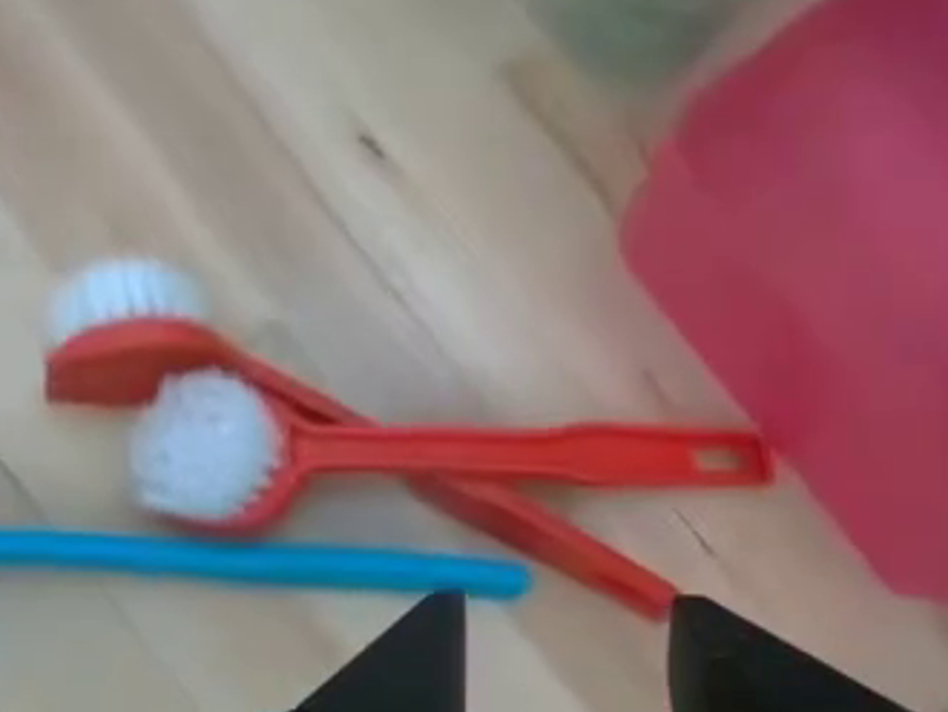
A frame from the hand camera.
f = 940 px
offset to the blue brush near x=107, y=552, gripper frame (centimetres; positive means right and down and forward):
(-11.3, 5.6, 13.7)
